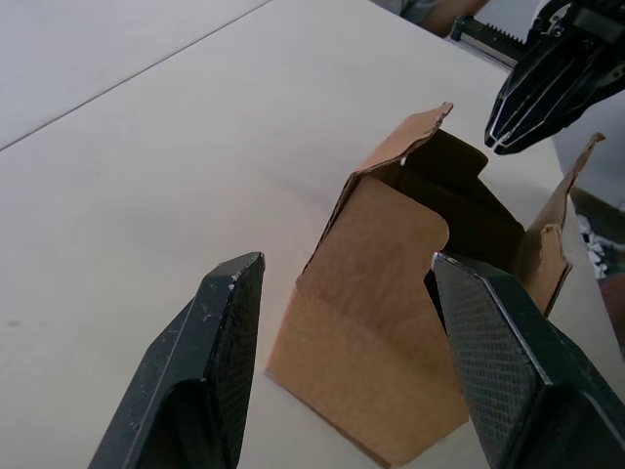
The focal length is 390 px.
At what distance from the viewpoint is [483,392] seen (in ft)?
0.237

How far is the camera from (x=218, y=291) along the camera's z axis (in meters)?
0.071

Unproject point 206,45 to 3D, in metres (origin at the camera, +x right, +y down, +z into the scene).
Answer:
(-0.089, -0.156, 0.323)

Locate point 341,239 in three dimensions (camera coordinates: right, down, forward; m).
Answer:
(0.008, 0.003, 0.113)

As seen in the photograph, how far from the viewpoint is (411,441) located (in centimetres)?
12.9

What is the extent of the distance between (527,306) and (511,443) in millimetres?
23

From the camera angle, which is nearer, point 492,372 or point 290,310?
point 492,372

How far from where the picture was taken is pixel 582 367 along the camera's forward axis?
58 mm

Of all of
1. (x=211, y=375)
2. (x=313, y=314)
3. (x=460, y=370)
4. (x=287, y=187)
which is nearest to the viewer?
(x=211, y=375)

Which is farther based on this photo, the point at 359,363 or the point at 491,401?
the point at 359,363

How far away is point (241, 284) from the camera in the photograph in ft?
0.247

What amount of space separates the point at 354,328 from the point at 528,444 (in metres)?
0.059

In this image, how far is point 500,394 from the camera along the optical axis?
6.6 cm

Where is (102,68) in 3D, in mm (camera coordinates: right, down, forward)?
(-141, -108, 257)

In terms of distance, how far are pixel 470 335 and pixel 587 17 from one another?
0.451 ft

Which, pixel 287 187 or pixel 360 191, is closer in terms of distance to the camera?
pixel 360 191

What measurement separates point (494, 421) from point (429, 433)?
6.1cm

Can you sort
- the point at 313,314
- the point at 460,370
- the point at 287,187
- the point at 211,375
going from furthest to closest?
1. the point at 287,187
2. the point at 313,314
3. the point at 460,370
4. the point at 211,375

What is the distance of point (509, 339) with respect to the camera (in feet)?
0.208

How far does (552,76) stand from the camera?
0.140 meters

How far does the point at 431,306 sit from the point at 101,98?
0.785 feet

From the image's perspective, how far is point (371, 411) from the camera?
0.434 ft

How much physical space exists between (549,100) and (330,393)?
5.22 inches
